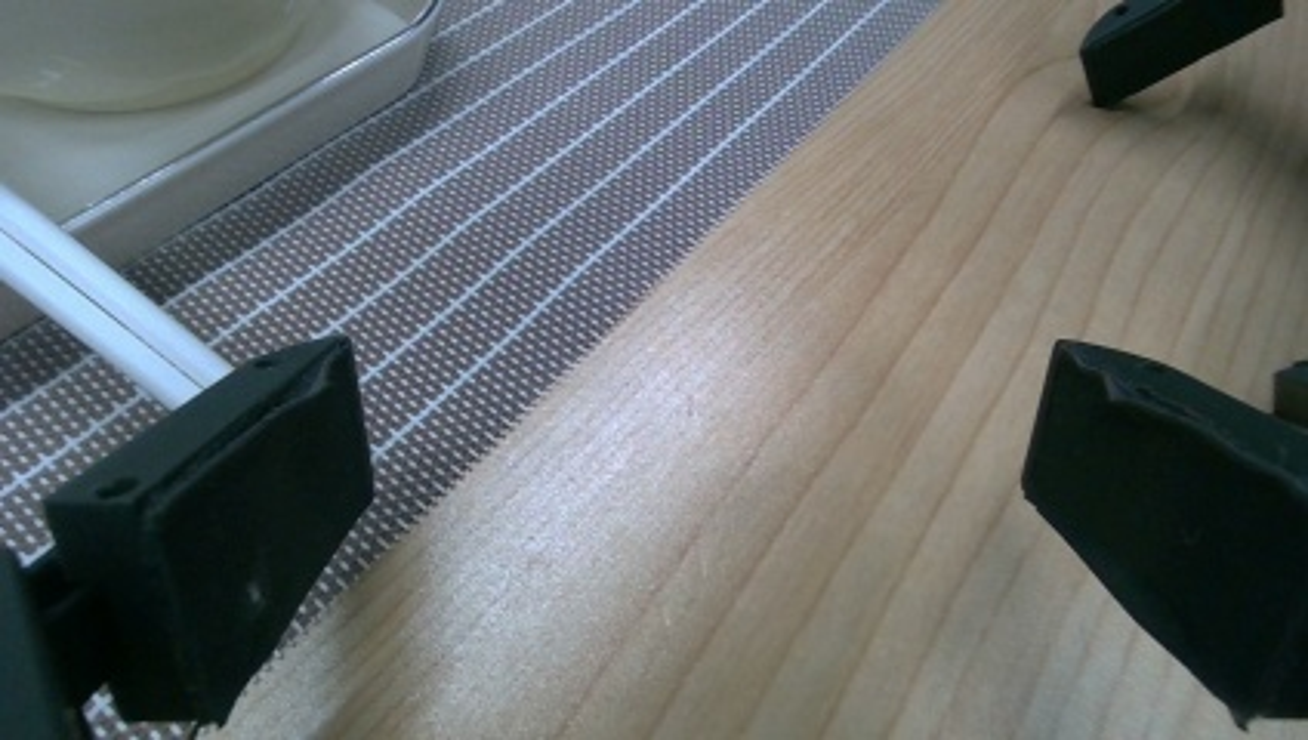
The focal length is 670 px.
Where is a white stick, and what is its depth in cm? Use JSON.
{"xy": [94, 309], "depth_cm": 9.6}
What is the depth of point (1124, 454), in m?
0.073
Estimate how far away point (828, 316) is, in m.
0.135
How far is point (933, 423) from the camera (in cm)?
12.4
